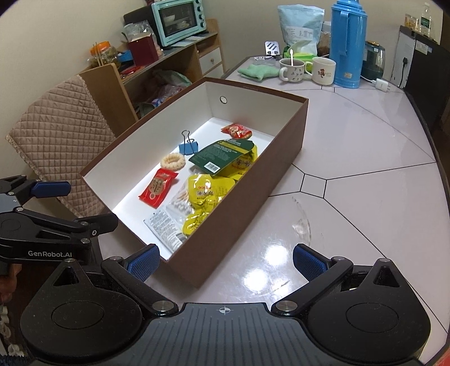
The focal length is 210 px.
From one position equally far from both, which of the snack packet at (155, 193) or the box at (119, 174) would still fit entirely in the frame at a tighter zoom? Answer: the snack packet
Which one could be packed into the other's tight-fitting case, the snack packet at (155, 193) or the box at (119, 174)? Answer: the snack packet
